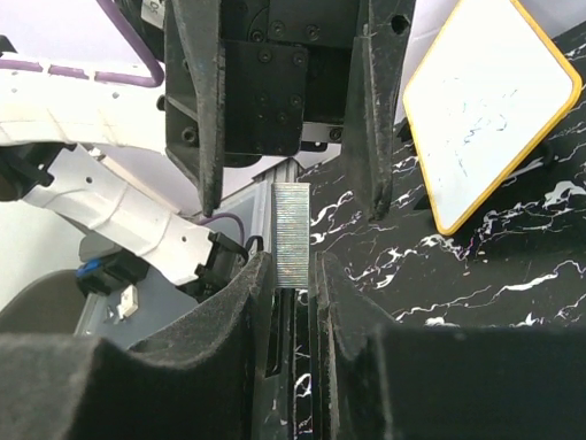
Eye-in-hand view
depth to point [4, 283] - 66.3 inches
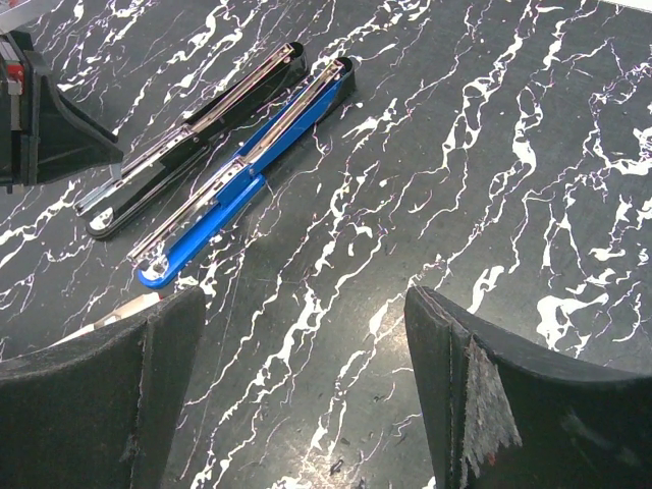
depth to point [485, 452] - 3.3 inches
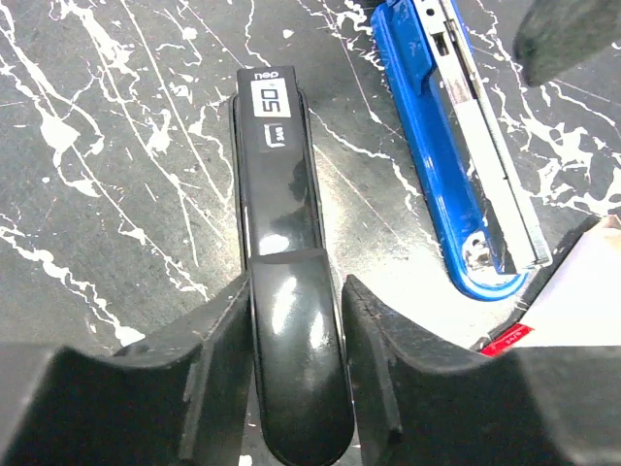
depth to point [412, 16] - 6.5 inches
